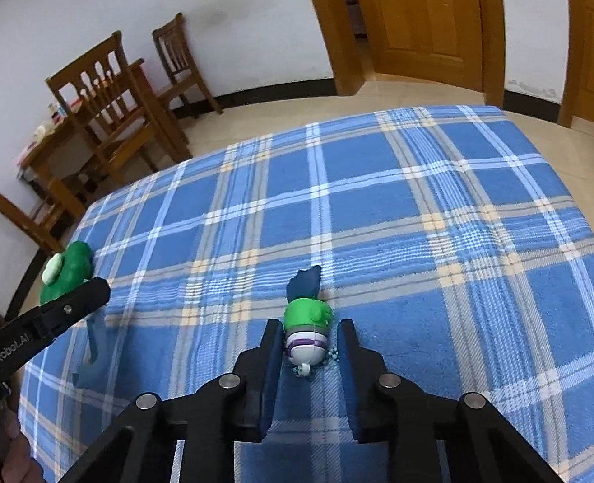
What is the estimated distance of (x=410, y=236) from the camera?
0.483ft

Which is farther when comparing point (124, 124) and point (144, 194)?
point (124, 124)

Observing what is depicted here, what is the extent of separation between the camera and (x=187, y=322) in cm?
16.0

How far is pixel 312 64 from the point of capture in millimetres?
1462

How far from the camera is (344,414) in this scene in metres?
0.102

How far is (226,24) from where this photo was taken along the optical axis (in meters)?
1.378

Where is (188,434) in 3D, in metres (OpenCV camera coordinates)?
(-0.027, 0.047, 0.053)

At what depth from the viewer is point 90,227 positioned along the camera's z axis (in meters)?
0.309

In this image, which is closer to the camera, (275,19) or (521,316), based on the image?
(521,316)

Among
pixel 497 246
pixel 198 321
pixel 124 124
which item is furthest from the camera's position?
pixel 124 124

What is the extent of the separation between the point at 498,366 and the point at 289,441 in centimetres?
9.9

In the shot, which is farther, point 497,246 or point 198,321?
point 198,321

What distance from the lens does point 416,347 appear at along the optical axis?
0.110 meters

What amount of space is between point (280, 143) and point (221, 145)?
151.3 centimetres

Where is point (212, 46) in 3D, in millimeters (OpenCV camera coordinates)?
(-610, -1375, 1557)

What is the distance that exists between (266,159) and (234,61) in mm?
1869

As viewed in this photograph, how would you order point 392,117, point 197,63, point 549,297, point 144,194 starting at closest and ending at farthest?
point 549,297 → point 392,117 → point 144,194 → point 197,63

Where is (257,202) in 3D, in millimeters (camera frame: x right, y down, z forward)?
(-30, -29, 208)

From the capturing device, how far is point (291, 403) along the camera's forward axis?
11.2cm

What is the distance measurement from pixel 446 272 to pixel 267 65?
1892 millimetres

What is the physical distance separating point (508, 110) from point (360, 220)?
1.565m

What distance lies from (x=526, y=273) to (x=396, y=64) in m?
1.897

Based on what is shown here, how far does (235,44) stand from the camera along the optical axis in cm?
150.0
